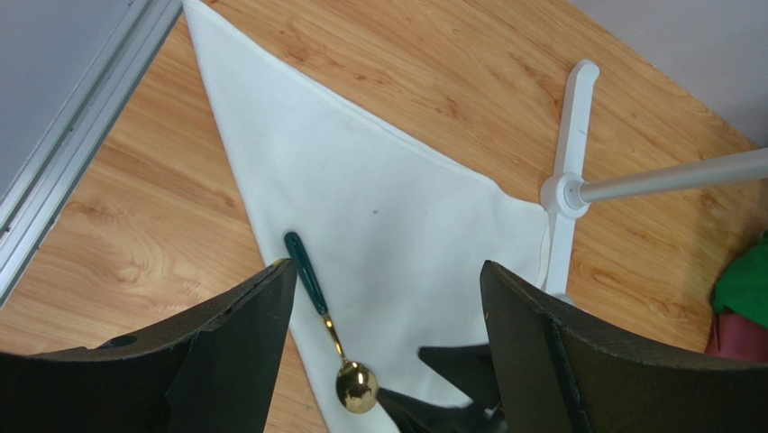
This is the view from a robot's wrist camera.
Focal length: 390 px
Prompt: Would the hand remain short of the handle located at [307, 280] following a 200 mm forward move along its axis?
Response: no

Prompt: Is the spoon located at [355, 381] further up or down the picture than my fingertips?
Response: down

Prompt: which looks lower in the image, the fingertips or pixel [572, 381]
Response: pixel [572, 381]

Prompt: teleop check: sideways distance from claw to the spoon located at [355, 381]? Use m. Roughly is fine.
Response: 0.03 m to the left

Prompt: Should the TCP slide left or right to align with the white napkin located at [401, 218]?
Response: right

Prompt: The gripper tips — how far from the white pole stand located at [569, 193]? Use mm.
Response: 383 mm

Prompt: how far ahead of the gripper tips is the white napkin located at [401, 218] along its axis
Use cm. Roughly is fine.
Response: 19 cm

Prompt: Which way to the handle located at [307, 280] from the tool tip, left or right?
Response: left

